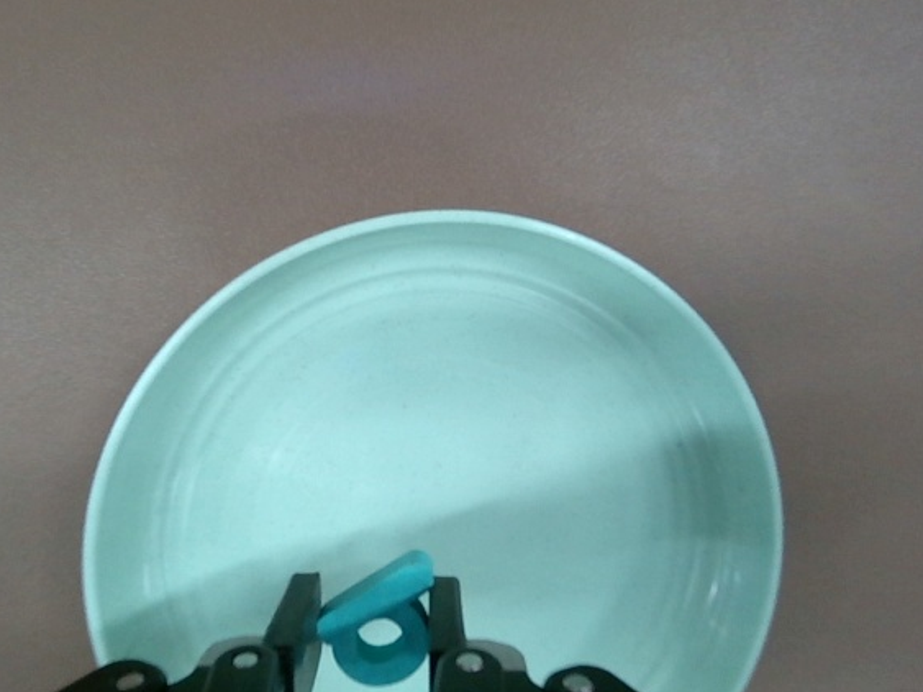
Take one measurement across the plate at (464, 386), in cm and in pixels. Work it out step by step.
Real span ~ 18.6 cm
Edge pixels: (115, 421), (777, 495)
Span in pixels = sqrt((777 - 115)**2 + (495 - 421)**2) = 666 px
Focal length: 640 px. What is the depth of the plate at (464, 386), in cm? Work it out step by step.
Distance from the camera = focal length * real span / span in pixels = 640 * 18.6 / 666 = 17.9 cm
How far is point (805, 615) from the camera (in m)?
0.219
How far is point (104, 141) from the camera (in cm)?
18.0
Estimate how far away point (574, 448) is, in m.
0.201
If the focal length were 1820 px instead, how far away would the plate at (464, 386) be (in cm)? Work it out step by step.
Distance from the camera = focal length * real span / span in pixels = 1820 * 18.6 / 666 = 50.8 cm
